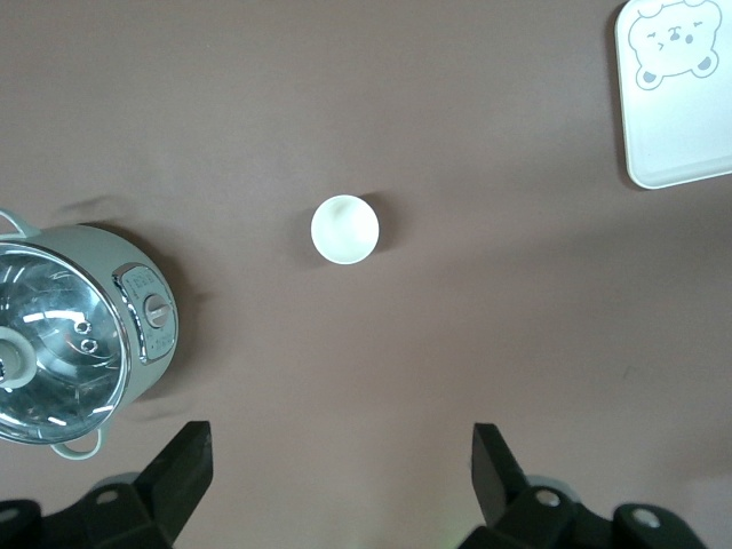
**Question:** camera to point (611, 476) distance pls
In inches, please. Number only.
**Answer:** 25.4

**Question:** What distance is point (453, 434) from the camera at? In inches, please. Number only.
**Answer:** 25.2

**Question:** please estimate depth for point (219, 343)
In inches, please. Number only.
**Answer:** 24.6

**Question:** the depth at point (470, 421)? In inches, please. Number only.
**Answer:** 25.0

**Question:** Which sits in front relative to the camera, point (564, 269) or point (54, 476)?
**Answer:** point (564, 269)

